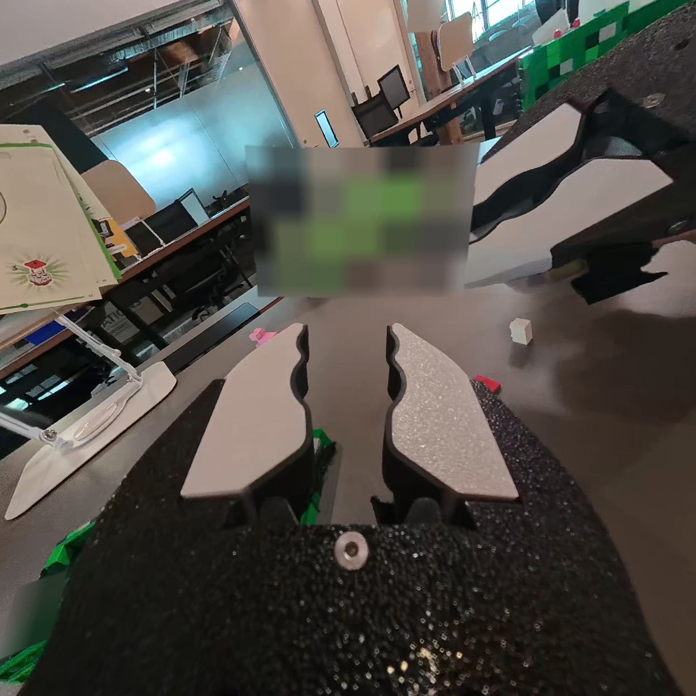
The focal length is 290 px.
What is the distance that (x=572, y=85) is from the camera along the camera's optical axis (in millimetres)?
137

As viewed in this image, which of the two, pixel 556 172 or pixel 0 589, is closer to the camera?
pixel 556 172

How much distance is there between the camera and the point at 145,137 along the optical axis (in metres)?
2.952

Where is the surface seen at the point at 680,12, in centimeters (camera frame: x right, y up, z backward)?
(13.1, 13.2, -11.5)

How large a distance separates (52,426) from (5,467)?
77 mm

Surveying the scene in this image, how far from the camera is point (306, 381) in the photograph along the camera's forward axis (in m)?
0.107

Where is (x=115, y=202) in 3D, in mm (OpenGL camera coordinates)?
(-1021, 636, -1280)

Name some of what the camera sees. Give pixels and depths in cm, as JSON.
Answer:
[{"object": "white brick", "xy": [521, 330], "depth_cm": 19.9}]

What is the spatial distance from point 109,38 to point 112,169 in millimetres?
2762

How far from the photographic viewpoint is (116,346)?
1730 mm

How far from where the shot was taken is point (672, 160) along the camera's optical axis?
0.344ft

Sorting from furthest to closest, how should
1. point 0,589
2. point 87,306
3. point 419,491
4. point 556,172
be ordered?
point 87,306 > point 0,589 > point 556,172 > point 419,491

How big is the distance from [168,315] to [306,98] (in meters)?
3.154

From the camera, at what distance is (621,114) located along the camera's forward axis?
124mm

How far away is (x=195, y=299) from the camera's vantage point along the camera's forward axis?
6.704 feet

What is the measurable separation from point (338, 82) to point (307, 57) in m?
0.453

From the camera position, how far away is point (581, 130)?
0.422 ft

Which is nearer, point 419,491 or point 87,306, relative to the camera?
point 419,491
